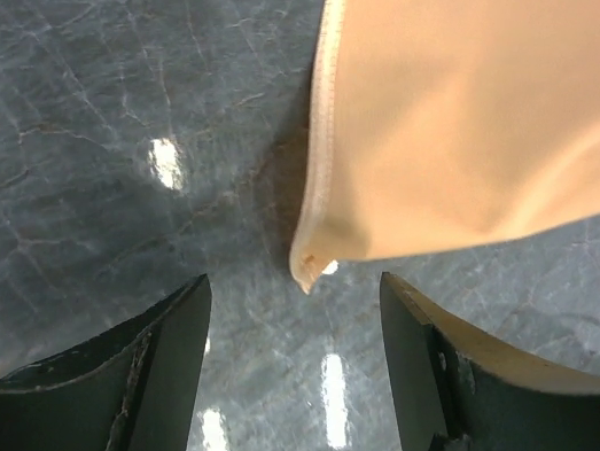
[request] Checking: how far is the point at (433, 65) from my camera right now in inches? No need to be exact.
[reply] Around 7 inches.
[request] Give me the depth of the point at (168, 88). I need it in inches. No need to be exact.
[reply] Around 5 inches.
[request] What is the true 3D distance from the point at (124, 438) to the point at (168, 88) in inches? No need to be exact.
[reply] Around 4 inches.
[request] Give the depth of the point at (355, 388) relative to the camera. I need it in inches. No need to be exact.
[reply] Around 8 inches.
